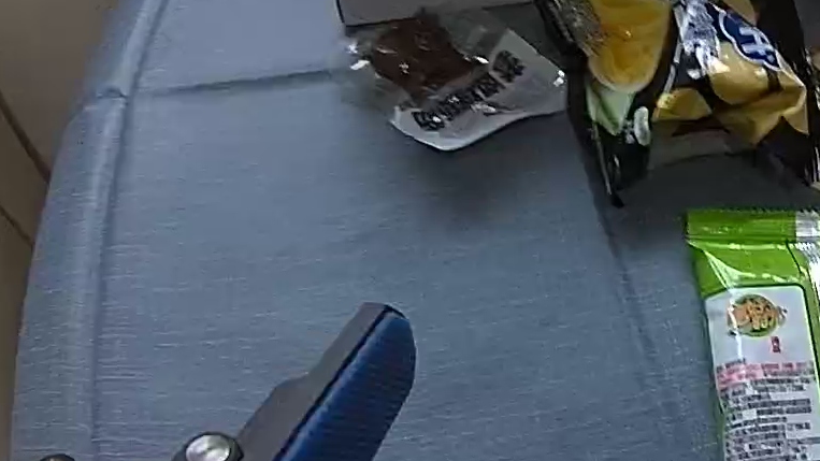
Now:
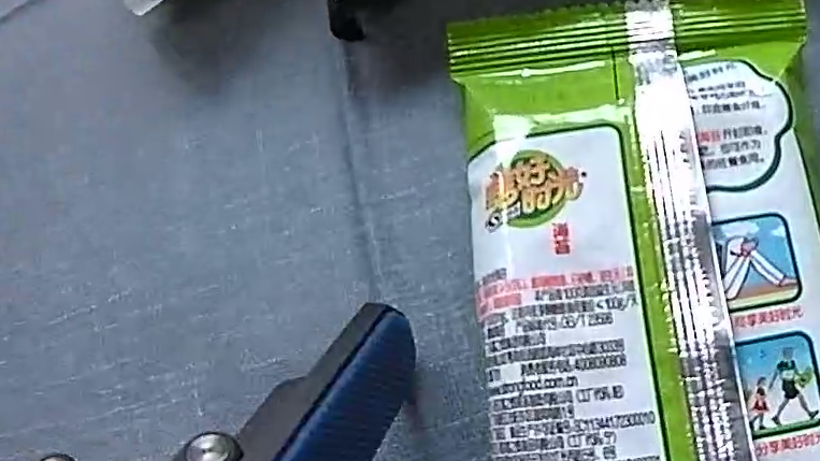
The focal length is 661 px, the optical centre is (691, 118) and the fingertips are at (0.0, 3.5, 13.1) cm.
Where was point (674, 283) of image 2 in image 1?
out of view
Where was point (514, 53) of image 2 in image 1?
[728, 233]
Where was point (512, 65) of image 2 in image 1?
[727, 240]
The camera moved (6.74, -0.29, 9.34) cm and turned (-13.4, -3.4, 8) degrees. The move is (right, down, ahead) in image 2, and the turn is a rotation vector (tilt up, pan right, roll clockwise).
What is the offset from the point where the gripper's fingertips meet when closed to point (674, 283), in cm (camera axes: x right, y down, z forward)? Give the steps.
In image 1: out of view, so can't triangulate
Depth by eye ≈ 11.0 cm
Right of the camera = (x - centre x) · depth / focal length = (674 - 691) · 11.0 / 661 = -0.3 cm
Down from the camera = (y - centre y) · depth / focal length = (283 - 118) · 11.0 / 661 = 2.7 cm
Offset = (right, down, depth) - fingertips = (-0.3, 2.7, 11.0) - (0.0, 3.5, 13.1) = (-0.3, -0.8, -2.1) cm
Is that point where the fingertips would close? maybe
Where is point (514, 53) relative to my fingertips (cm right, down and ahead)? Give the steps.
In image 1: (728, 233)
Lens distortion: small
Without the rotation = (728, 233) rotated by (13.4, 3.4, -8) degrees = (772, 69)
Disparity in x = 772 - 514 = 258 px
Pixels from centre = 772 - 691 = 81 px
Depth = (focal length · move right - pixels from centre · move ahead) / disparity = (661 · 6.74 - 81 · 9.34) / 258 = (4455.14 - 756.54) / 258 = 3698.6 / 258 = 14.3 cm
Right of the camera = (x - centre x) · depth / focal length = (514 - 691) · 14.3 / 661 = -3.8 cm
Down from the camera = (y - centre y) · depth / focal length = (53 - 118) · 14.3 / 661 = -1.4 cm
Offset = (right, down, depth) - fingertips = (-3.8, -1.4, 14.3) - (0.0, 3.5, 13.1) = (-3.8, -4.9, 1.2) cm
Is that point where the fingertips would close? no
